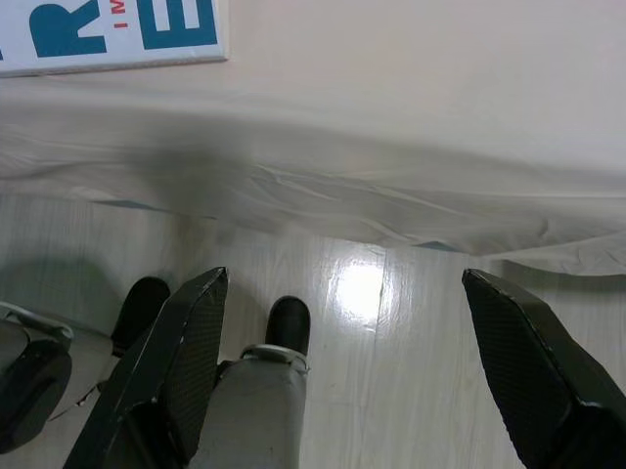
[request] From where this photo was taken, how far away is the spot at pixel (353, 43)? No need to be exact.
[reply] 21 centimetres.
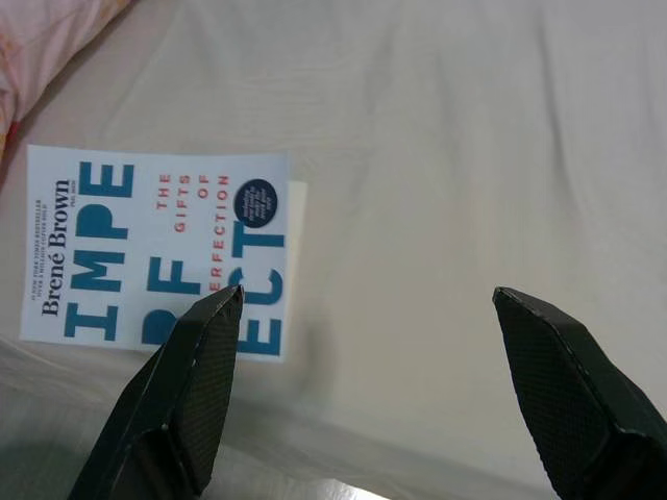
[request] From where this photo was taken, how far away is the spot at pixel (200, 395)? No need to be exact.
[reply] 8 centimetres.
